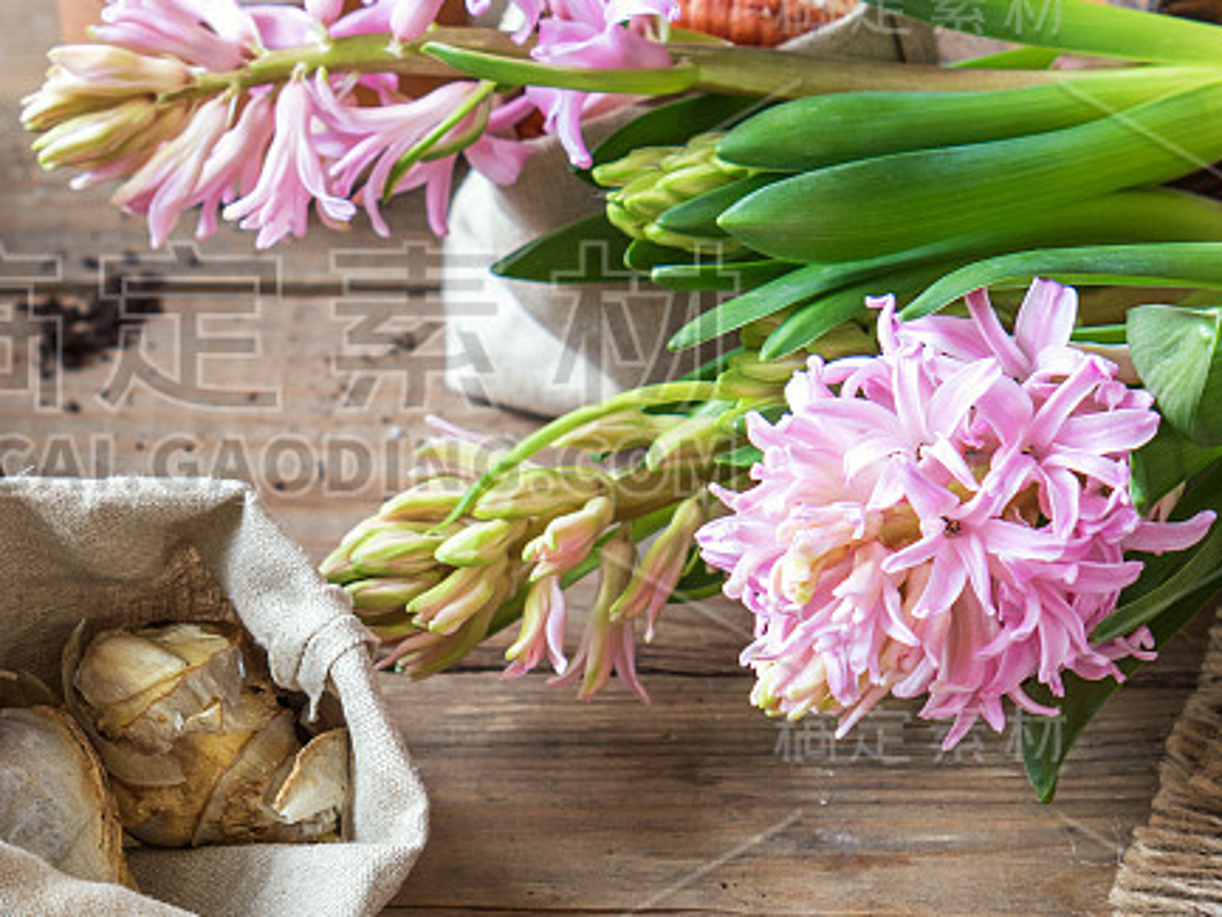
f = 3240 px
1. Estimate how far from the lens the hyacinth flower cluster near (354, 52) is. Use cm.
approximately 71.5 cm
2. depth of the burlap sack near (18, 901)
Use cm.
approximately 65.8 cm
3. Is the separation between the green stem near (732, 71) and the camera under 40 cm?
no
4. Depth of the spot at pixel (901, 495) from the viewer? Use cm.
approximately 64.0 cm
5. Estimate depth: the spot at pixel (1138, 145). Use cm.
approximately 73.6 cm
